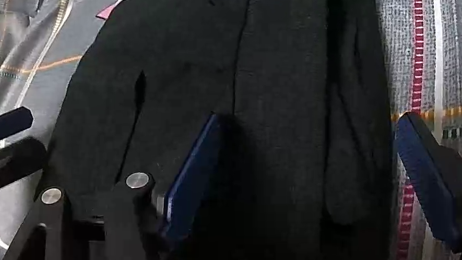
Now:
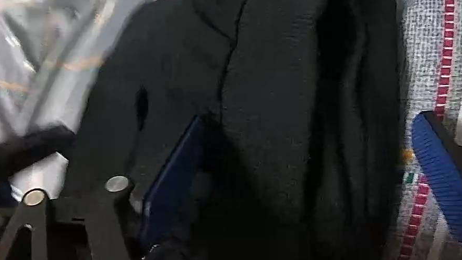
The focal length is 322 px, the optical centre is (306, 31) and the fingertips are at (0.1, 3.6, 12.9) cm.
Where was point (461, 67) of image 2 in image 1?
[432, 47]
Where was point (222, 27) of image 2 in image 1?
[228, 13]
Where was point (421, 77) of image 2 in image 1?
[399, 57]
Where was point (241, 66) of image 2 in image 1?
[251, 51]
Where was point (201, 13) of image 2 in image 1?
out of view
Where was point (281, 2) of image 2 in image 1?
out of view
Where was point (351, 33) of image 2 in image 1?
[348, 17]
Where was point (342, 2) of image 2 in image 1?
out of view
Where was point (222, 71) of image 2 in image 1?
[231, 56]
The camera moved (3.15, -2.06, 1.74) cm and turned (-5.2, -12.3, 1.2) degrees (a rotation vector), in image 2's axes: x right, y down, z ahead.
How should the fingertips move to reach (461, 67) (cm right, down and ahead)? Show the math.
Match in image 1: (432, 47)
Lens distortion: too large to triangulate
Depth by eye ~ 11.7 cm
Right of the camera ~ 6.2 cm
Down from the camera ~ 1.4 cm
From the fingertips = (right, down, depth) - fingertips = (6.2, 1.4, 11.7) - (0.1, 3.6, 12.9) = (6.1, -2.2, -1.2) cm
Would the fingertips close on that exact spot? no
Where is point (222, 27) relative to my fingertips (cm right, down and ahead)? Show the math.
Match in image 1: (228, 13)
Lens distortion: small
Corrected for the turn = (228, 13) rotated by (5.2, 12.3, -1.2) degrees = (298, -15)
Shift in x = 298 - 222 = 76 px
Pixels from centre = 298 - 306 = -8 px
Depth = (focal length * move right - pixels from centre * move ahead) / shift = (322 * 3.15 - (-8) * 1.74) / 76 = (1014.3 - (-13.92)) / 76 = 1028.22 / 76 = 13.5 cm
Right of the camera = (x - centre x) * depth / focal length = (222 - 306) * 13.5 / 322 = -3.5 cm
Down from the camera = (y - centre y) * depth / focal length = (27 - 31) * 13.5 / 322 = -0.2 cm
From the fingertips = (right, down, depth) - fingertips = (-3.5, -0.2, 13.5) - (0.1, 3.6, 12.9) = (-3.6, -3.8, 0.6) cm
Would the fingertips close on that exact spot? no
